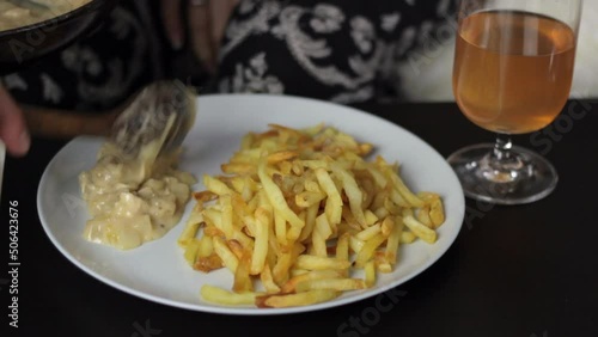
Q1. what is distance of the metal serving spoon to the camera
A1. About 91.0 centimetres.

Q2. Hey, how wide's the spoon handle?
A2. 1.8 centimetres wide.

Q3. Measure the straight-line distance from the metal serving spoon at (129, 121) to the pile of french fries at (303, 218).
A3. 14.3 centimetres or so.

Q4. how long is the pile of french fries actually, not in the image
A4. Best guess, 16.3 centimetres.

